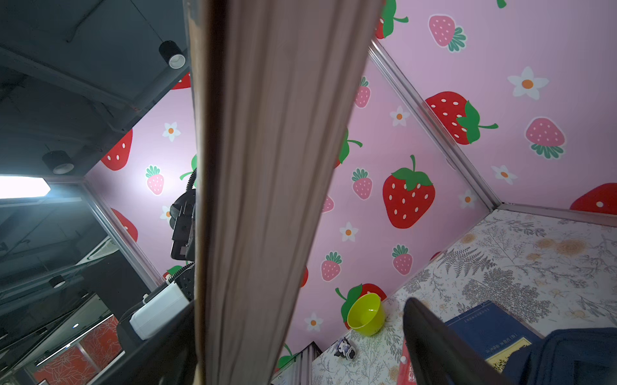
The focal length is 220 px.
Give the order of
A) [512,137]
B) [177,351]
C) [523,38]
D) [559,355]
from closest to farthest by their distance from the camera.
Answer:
[177,351] < [559,355] < [523,38] < [512,137]

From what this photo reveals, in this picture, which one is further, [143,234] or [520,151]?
[143,234]

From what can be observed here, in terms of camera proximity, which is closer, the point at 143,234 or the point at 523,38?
the point at 523,38

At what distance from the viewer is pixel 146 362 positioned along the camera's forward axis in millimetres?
62

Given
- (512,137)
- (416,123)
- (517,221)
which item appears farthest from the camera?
(416,123)

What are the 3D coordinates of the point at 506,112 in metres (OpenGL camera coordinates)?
(0.438, 0.167, -0.484)

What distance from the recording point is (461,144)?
66.9cm

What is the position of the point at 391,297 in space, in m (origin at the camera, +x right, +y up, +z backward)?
(0.250, -0.294, -0.664)

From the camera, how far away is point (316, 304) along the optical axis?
75.0cm

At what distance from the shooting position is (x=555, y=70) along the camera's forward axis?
0.367m

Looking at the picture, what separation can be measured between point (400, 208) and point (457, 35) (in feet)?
1.473

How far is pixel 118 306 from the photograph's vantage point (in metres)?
0.802

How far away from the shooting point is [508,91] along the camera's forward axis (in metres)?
0.453

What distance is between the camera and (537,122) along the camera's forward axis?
443mm

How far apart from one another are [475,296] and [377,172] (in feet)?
1.274

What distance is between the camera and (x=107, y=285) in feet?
2.614

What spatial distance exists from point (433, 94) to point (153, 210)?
964mm

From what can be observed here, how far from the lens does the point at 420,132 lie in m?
0.713

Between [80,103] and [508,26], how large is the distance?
306.0 cm

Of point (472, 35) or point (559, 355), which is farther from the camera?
point (472, 35)

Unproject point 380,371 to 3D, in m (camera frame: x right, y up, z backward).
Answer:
(0.159, -0.374, -0.495)

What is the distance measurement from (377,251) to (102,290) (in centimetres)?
100.6

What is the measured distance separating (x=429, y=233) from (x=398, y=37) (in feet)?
1.861
